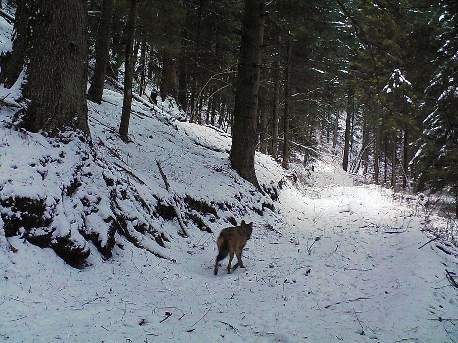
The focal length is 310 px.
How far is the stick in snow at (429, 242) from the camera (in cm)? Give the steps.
Edges: (417, 248), (439, 236)
Physical size: about 45.9 cm
Size in the image = sqrt((439 - 417)^2 + (248 - 236)^2) = 25 px
Depth = focal length * physical size / size in the image = 310 * 45.9 / 25 = 569.2 cm
